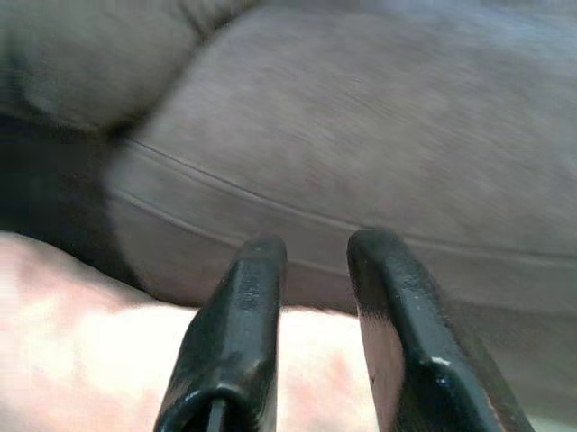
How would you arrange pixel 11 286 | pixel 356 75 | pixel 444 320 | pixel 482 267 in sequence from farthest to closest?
pixel 11 286
pixel 356 75
pixel 482 267
pixel 444 320

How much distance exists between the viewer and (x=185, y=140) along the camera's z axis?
10.10 inches

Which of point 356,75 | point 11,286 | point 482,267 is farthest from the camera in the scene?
point 11,286

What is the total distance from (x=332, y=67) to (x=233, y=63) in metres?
0.08

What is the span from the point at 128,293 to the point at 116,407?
0.308ft

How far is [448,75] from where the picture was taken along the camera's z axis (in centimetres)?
26.5

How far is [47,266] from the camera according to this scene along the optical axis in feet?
1.06

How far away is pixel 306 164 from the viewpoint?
242 mm

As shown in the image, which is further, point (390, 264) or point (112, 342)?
point (112, 342)

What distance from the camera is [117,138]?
25.8cm

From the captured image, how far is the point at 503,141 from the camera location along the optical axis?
23.5 cm

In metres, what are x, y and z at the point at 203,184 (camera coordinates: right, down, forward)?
(-0.058, -0.017, 0.252)

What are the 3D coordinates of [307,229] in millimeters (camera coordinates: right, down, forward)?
(14, 14, 248)

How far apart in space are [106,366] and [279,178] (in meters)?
0.19

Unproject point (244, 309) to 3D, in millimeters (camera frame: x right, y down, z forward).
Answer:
(-7, 17, 62)

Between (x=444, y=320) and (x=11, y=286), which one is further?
(x=11, y=286)

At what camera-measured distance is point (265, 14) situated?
0.36 meters

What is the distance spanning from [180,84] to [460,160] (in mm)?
209

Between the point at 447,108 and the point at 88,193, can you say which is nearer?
the point at 447,108

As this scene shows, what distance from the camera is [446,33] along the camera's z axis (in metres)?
0.30

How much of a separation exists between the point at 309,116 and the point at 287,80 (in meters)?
0.04

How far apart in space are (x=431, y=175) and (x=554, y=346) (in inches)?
6.41

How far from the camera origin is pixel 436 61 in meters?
0.27
